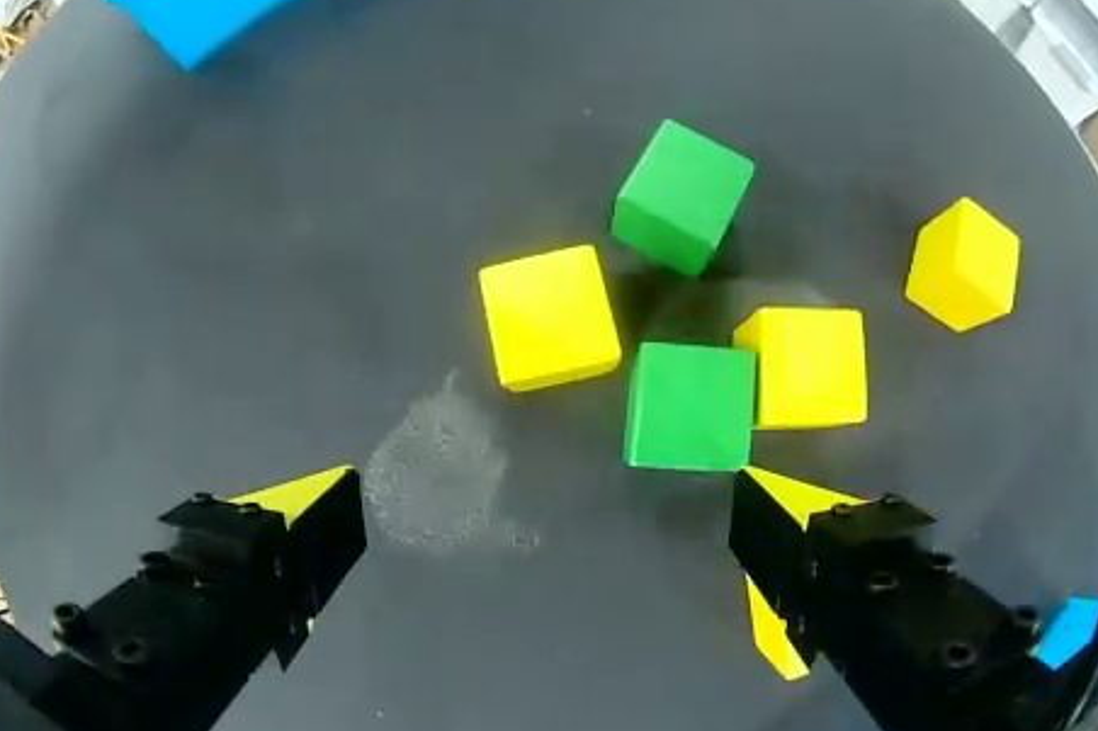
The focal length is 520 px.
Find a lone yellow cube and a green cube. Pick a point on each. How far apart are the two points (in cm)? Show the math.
Lone yellow cube: at (963, 263), depth ≈ 12.1 cm
Green cube: at (693, 404), depth ≈ 11.5 cm
Difference across the image ≈ 9.7 cm
Depth difference = 12.1 - 11.5 = 0.6 cm
Distance = √(difference across the image² + depth difference²) = √(9.7² + 0.6²) = 9.7 cm
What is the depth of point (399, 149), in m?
0.170
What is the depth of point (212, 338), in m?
0.156
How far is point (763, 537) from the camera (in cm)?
9.2
